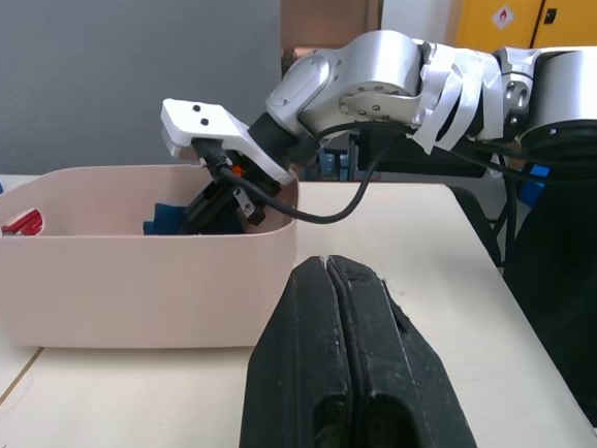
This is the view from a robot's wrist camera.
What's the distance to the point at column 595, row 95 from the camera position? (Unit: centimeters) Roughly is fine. around 28 centimeters
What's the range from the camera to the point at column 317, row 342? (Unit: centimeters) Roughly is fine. around 6 centimeters
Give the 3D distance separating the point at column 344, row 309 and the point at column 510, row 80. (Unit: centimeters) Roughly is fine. around 29 centimeters
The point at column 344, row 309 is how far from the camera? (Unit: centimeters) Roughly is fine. around 7 centimeters
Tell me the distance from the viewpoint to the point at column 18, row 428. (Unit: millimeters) around 268 millimeters
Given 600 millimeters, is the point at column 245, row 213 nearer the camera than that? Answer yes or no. yes
